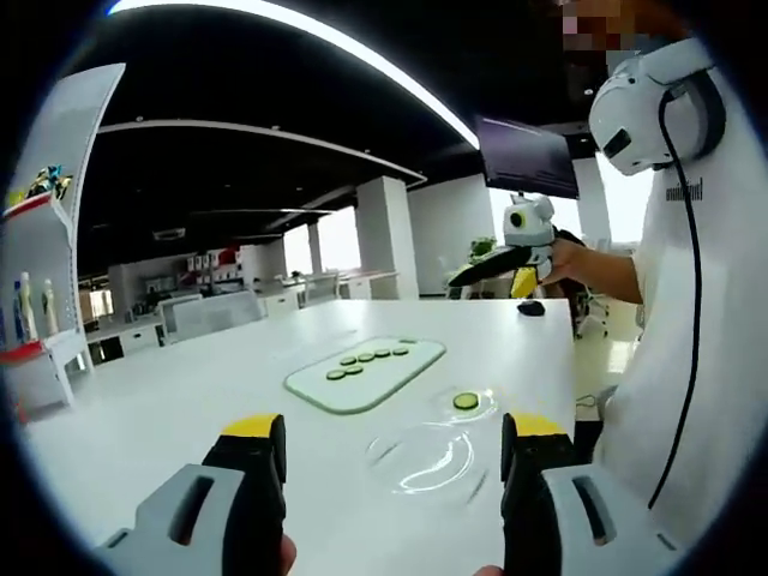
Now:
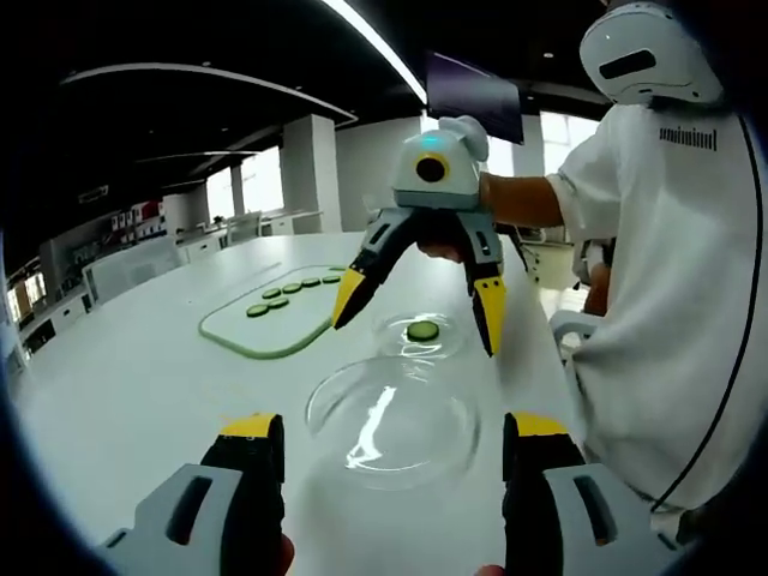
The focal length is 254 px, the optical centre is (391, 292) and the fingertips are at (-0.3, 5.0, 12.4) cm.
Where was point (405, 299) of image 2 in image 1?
[459, 373]
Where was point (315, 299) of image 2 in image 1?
[385, 369]
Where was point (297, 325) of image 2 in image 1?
[369, 390]
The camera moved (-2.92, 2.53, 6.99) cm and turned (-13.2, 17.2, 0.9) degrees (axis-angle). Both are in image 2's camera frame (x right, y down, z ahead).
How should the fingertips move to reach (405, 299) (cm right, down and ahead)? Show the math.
In image 1: (459, 373)
Lens distortion: too large to triangulate
Estimated depth ≈ 34.6 cm
Right of the camera = (x − centre x) × depth ÷ focal length = (405 − 391) × 34.6 ÷ 254 = 1.9 cm
Down from the camera = (y − centre y) × depth ÷ focal length = (299 − 292) × 34.6 ÷ 254 = 1.0 cm
Offset = (right, down, depth) − fingertips = (1.9, 1.0, 34.6) − (-0.3, 5.0, 12.4) = (2.2, -4.0, 22.2) cm
Between the fingers? no
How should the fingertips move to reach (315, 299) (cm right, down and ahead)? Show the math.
In image 1: (385, 369)
Lens distortion: too large to triangulate
Estimated depth ≈ 35.1 cm
Right of the camera ≈ -10.9 cm
Down from the camera ≈ 1.0 cm
Offset = (right, down, depth) − fingertips = (-10.9, 1.0, 35.1) − (-0.3, 5.0, 12.4) = (-10.6, -4.0, 22.7) cm
Between the fingers? no
